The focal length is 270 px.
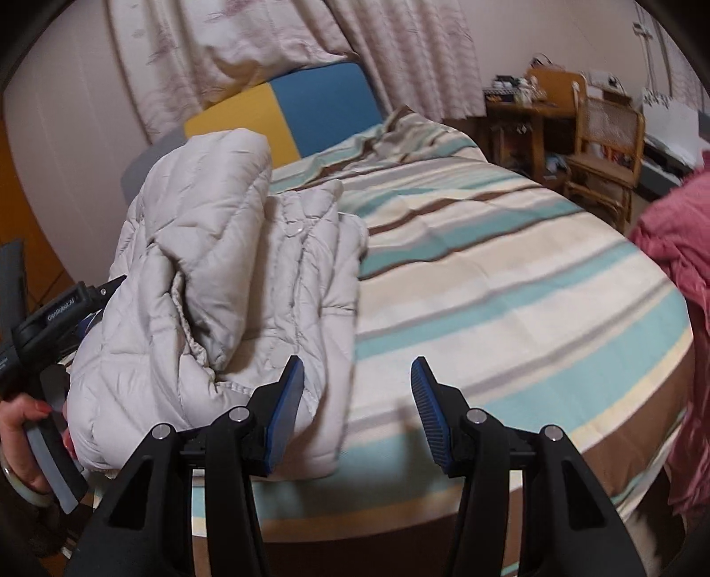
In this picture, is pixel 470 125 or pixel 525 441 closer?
pixel 525 441

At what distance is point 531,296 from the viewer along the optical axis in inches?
8.01

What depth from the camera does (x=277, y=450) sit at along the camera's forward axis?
2.77 inches

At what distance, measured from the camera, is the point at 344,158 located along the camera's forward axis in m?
0.903

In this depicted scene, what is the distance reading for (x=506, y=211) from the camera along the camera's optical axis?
0.299 meters

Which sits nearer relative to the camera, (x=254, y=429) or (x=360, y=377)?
(x=254, y=429)

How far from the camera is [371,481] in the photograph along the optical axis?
140mm

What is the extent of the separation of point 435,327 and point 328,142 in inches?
38.75

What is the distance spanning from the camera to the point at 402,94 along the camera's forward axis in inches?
37.87

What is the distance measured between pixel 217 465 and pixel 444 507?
0.428 ft

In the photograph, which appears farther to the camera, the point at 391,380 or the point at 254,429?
the point at 391,380

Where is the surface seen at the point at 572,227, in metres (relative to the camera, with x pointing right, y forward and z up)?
(0.265, 0.246, 0.085)

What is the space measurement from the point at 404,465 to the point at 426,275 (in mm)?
176

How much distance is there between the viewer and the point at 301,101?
0.854m

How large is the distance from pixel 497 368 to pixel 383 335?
3.77 inches

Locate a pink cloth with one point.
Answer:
[675, 249]

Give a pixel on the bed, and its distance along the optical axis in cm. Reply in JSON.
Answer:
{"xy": [510, 284], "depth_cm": 22.0}

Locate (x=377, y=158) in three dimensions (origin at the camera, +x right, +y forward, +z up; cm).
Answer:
(7.8, 83.0, 46.4)

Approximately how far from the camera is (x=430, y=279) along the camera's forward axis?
0.256m
